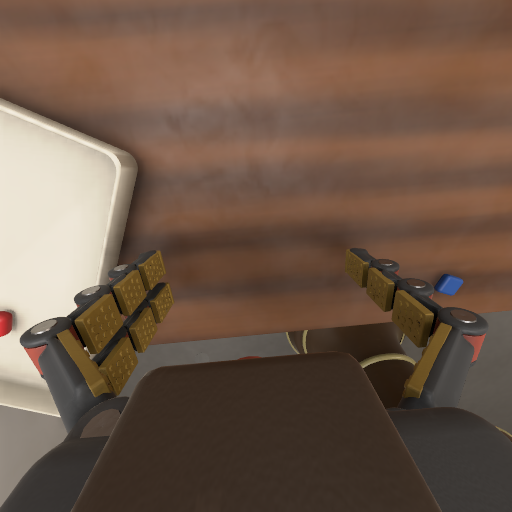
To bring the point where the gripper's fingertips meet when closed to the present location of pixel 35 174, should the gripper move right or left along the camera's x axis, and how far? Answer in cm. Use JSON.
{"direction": "left", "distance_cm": 15.6}

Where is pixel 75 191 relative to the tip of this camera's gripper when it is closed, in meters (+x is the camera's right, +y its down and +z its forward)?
(-0.132, -0.056, -0.005)

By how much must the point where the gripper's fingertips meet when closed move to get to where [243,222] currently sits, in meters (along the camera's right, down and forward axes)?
(-0.010, -0.036, 0.012)

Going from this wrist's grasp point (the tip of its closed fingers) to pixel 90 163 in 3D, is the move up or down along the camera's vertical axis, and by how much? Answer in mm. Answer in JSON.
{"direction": "up", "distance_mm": 74}

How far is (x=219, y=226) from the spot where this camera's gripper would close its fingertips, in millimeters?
46

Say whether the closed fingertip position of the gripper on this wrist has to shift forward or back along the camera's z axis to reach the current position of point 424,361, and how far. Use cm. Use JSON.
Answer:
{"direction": "back", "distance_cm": 9.7}

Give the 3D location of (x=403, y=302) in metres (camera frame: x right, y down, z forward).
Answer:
(0.068, 0.021, 0.104)

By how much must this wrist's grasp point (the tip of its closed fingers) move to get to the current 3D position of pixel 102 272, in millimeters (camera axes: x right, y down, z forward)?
(-112, 3, -4)

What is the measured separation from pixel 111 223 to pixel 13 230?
93mm

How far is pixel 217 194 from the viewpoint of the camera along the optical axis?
0.17 m

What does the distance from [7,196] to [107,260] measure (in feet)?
0.28

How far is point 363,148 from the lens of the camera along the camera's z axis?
163mm

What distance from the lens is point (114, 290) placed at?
113mm

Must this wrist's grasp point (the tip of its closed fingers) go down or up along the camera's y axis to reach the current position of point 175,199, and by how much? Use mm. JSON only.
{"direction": "up", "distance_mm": 53}

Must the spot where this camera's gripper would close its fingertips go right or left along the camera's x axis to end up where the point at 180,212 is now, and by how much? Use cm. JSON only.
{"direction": "left", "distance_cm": 5.9}

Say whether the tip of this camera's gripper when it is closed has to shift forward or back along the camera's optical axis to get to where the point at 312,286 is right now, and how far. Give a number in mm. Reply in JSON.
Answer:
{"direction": "forward", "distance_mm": 37}

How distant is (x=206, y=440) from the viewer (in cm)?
2.3

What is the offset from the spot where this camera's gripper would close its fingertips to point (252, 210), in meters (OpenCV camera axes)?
(-0.003, -0.045, 0.009)

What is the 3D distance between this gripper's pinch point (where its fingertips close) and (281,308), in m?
0.07

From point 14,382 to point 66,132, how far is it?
260mm
